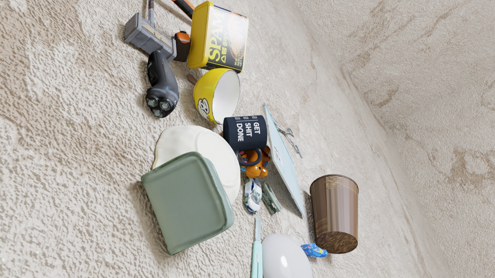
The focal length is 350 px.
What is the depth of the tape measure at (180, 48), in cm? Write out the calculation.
Opposite edges: (182, 30), (181, 61)
Real span across the line of sight ≈ 6.7 cm
Span in the image = √((182 - 181)² + (61 - 30)²) = 31 px
Distance = focal length × real span / span in the image = 350 × 6.7 / 31 = 75.6 cm
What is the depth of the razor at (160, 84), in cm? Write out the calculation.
Opposite edges: (160, 51), (156, 117)
Real span across the line of sight ≈ 12.0 cm
Span in the image = √((160 - 156)² + (117 - 51)²) = 66 px
Distance = focal length × real span / span in the image = 350 × 12.0 / 66 = 63.6 cm
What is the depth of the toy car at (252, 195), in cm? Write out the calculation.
Opposite edges: (255, 178), (251, 214)
Real span across the line of sight ≈ 7.5 cm
Span in the image = √((255 - 251)² + (214 - 178)²) = 36 px
Distance = focal length × real span / span in the image = 350 × 7.5 / 36 = 72.9 cm
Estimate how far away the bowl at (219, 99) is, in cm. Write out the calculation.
Opposite edges: (218, 68), (218, 124)
Real span across the line of sight ≈ 11.8 cm
Span in the image = 124 - 68 = 56 px
Distance = focal length × real span / span in the image = 350 × 11.8 / 56 = 73.8 cm
